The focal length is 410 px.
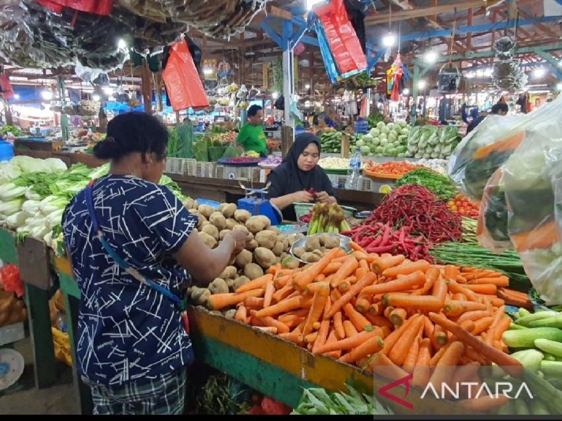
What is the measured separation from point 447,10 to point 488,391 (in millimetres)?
7290

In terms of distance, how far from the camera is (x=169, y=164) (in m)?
8.26

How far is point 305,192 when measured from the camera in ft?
13.2

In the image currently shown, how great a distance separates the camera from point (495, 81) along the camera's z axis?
8379 mm

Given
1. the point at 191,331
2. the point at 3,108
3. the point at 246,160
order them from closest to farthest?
the point at 191,331, the point at 246,160, the point at 3,108

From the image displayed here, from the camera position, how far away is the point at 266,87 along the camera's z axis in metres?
12.4

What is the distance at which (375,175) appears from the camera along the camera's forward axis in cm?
602

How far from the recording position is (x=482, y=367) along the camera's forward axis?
5.06 ft

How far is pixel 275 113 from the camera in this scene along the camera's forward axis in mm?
19029

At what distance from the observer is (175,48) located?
3.93m

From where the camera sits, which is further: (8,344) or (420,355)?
(8,344)

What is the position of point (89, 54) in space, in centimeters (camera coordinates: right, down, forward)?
(-145, -118, 310)

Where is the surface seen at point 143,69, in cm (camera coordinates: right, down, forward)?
(-183, -187, 546)

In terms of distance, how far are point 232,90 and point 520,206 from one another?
36.0 feet

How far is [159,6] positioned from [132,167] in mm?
1092

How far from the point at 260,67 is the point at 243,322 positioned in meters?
16.9

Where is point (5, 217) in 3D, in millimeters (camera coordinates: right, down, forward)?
(-2545, 60, 3778)

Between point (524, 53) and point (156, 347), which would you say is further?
point (524, 53)

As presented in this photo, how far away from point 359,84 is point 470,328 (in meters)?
7.27

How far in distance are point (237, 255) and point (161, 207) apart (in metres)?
0.98

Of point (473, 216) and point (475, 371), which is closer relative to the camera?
point (475, 371)

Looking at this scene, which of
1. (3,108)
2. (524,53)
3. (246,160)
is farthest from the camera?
(3,108)

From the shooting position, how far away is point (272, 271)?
2.54 m
